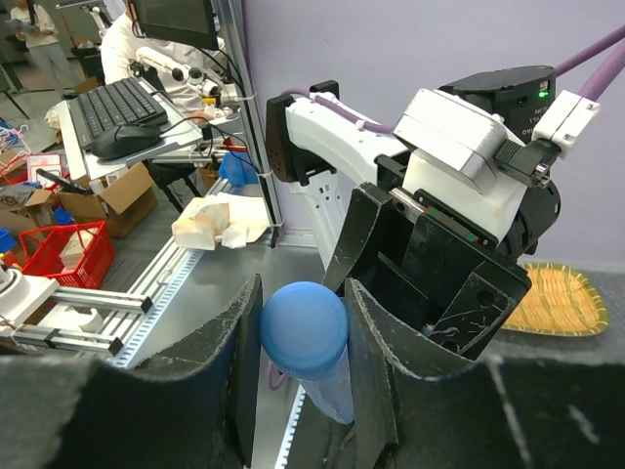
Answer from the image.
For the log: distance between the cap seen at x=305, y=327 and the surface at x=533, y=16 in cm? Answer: 65.9 centimetres
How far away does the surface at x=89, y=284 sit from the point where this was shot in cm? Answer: 207.5 centimetres
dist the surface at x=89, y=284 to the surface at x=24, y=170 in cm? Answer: 127.7 centimetres
